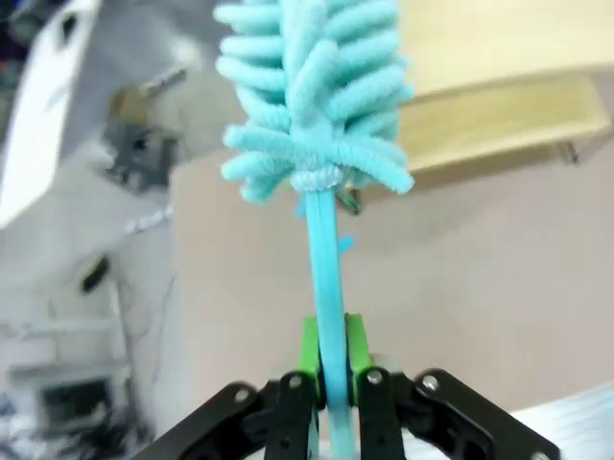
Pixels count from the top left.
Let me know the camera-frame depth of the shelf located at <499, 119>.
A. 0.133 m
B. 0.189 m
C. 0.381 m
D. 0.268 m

C

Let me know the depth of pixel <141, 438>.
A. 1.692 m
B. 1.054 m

A

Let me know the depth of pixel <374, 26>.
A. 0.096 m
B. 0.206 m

A

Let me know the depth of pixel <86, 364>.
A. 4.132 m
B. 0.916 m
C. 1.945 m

C

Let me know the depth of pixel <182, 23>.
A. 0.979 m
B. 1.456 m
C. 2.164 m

C

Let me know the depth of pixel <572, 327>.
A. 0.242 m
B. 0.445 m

B

